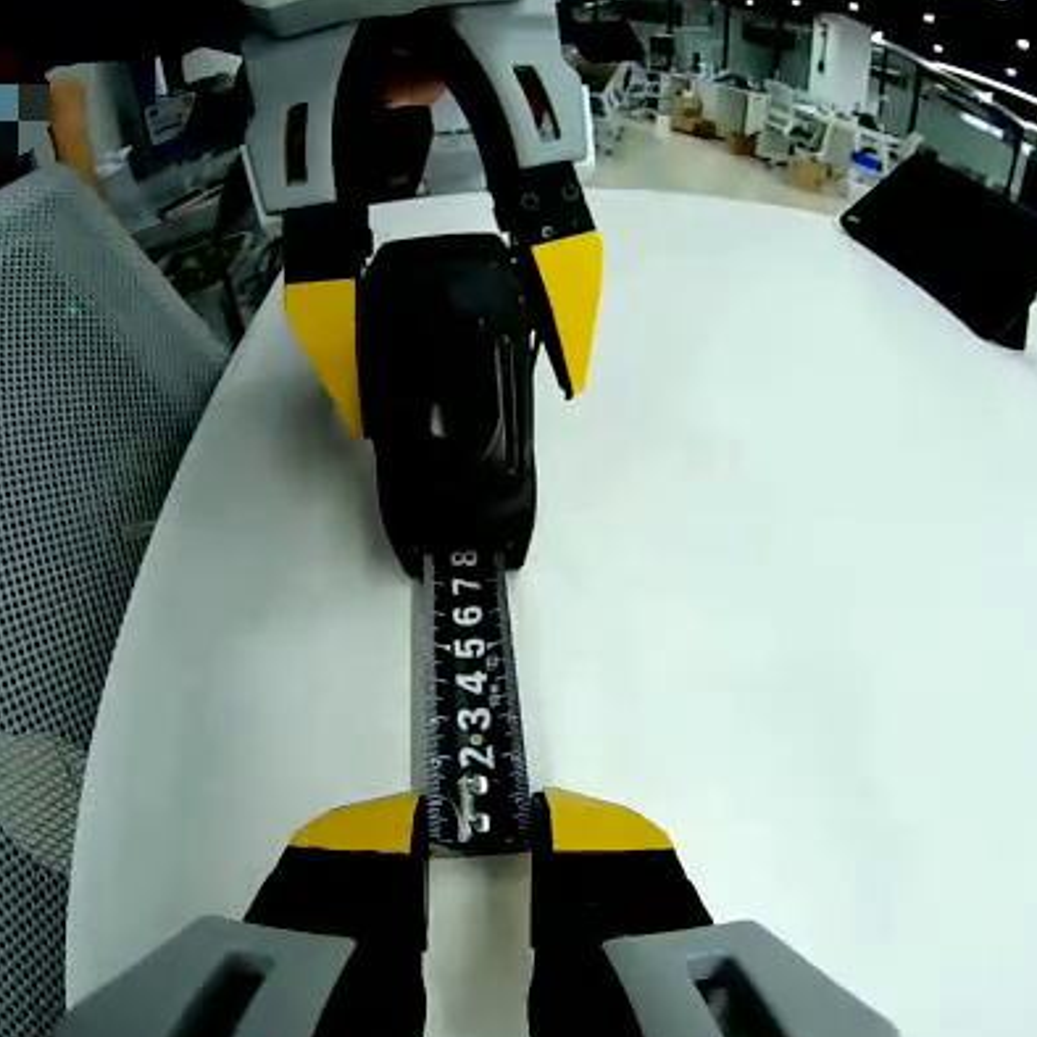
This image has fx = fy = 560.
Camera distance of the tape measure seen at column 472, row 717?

5.1 in.

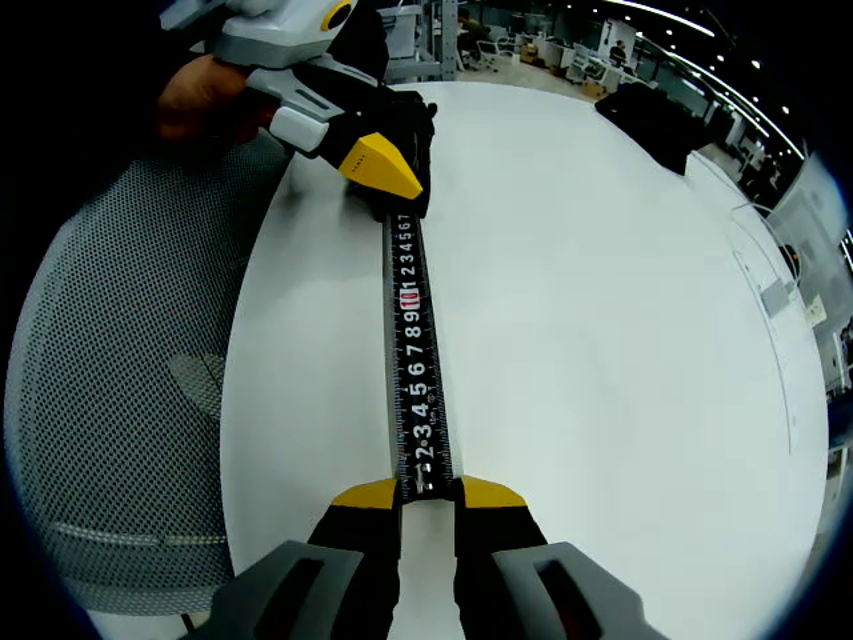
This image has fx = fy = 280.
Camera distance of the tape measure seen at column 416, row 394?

4.9 in.

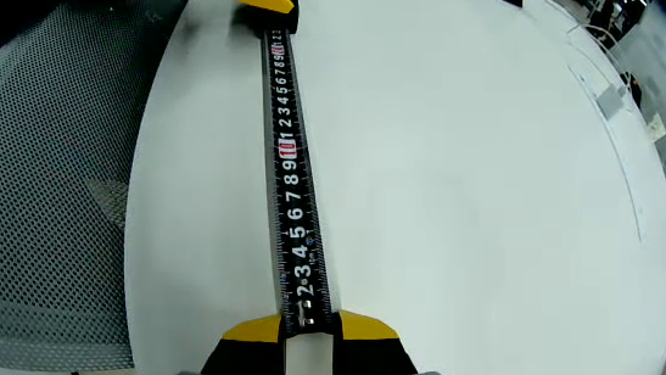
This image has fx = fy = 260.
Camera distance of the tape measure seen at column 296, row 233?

5.1 in.

